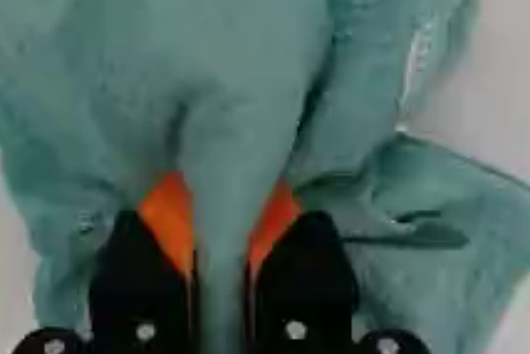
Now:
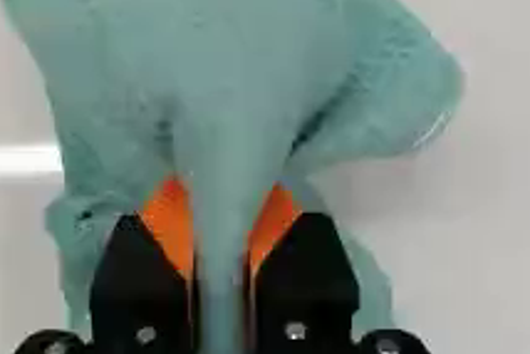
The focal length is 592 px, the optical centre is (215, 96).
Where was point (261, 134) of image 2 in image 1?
moved
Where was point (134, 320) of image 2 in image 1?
on the gripper
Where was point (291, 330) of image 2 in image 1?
on the gripper
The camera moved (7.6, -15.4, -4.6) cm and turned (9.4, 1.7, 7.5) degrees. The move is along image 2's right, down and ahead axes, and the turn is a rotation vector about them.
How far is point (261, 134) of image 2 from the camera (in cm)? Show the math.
Match in image 1: it moved, so can't triangulate
Depth ≈ 16.0 cm
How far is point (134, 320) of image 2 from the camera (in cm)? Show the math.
Match in image 1: it moves with the camera, so can't triangulate
Depth ≈ 12.6 cm
